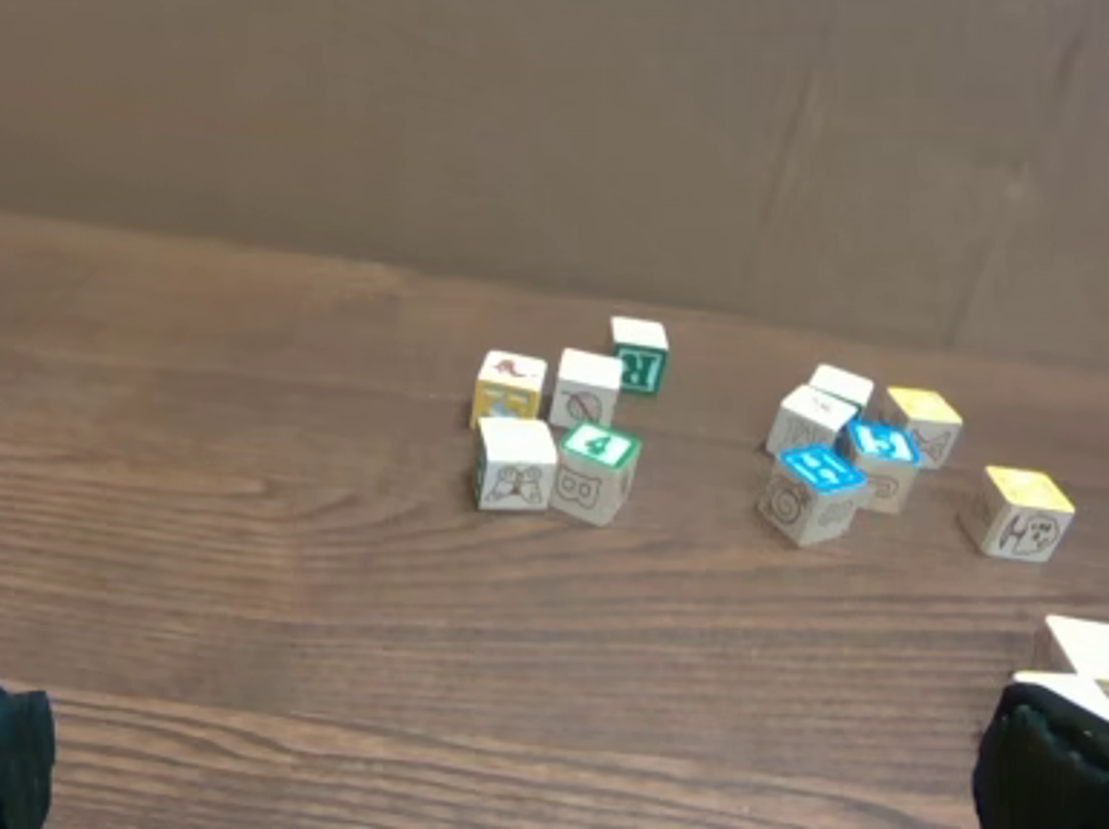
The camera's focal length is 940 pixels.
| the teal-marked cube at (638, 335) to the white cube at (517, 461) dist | 5.8 inches. |
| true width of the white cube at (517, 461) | 1.2 inches. |
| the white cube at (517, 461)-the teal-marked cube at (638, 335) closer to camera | The white cube. |
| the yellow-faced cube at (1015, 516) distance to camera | 16.3 inches. |
